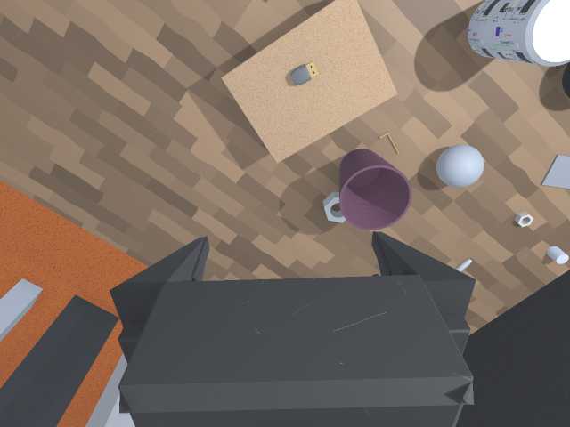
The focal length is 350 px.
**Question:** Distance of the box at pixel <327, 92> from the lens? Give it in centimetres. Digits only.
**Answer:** 38.8

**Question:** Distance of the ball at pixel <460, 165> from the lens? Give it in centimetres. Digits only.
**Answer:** 43.9

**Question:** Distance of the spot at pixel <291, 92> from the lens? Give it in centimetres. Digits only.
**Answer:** 38.8

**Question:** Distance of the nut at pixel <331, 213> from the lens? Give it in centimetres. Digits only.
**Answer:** 51.7

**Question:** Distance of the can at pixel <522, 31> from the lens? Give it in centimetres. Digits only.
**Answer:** 31.4

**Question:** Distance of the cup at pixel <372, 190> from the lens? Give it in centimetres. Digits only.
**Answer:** 48.9

